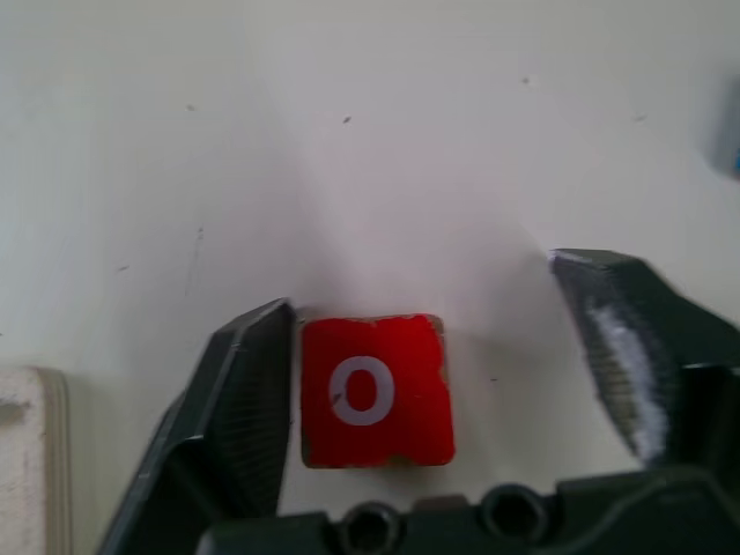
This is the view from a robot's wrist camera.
* **the surface at [248, 274]/the surface at [261, 481] closer to camera:** the surface at [261, 481]
* **the surface at [157, 453]/the surface at [443, 399] closer to camera:** the surface at [157, 453]
* **the surface at [443, 305]/the surface at [165, 446] closer to camera:** the surface at [165, 446]
* **the surface at [251, 217] distance to camera:** 118 millimeters
